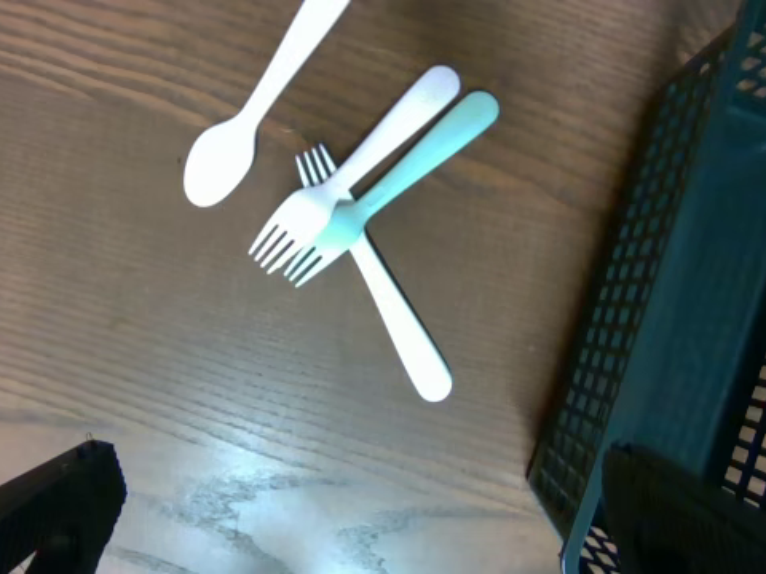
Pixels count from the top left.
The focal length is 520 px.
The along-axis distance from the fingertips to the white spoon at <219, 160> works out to 23 cm.
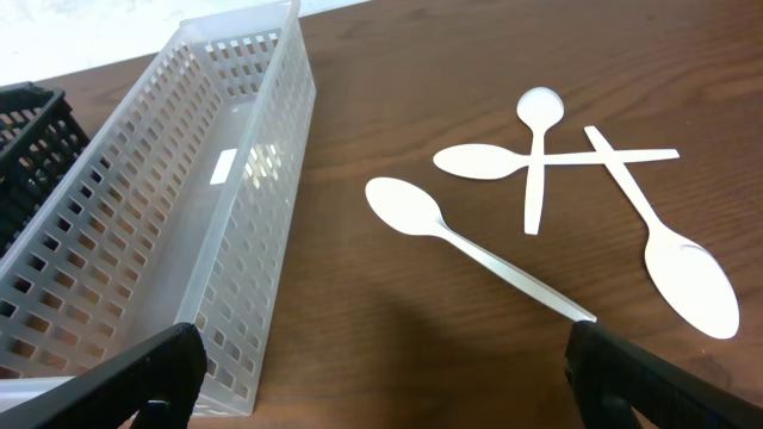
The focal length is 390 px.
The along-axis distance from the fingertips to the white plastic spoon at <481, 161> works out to 22 cm.
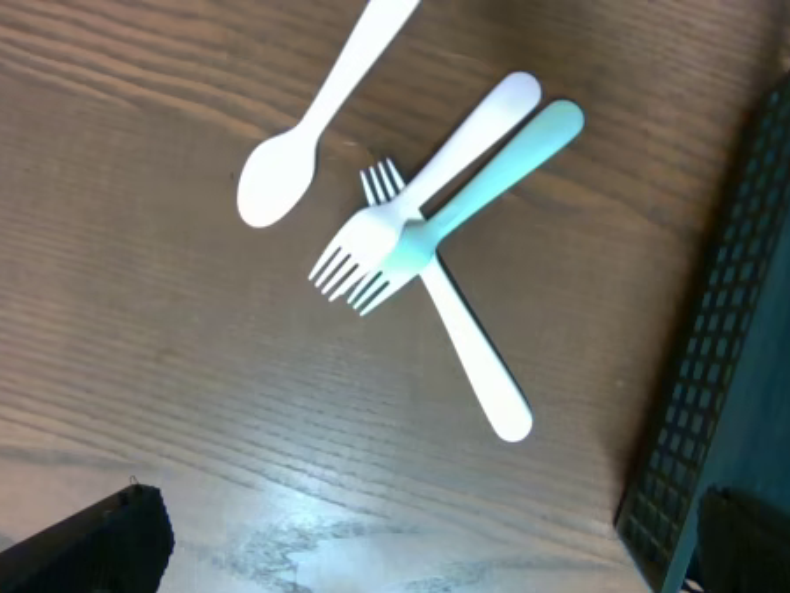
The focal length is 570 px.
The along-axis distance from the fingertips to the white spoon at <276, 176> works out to 23 cm.
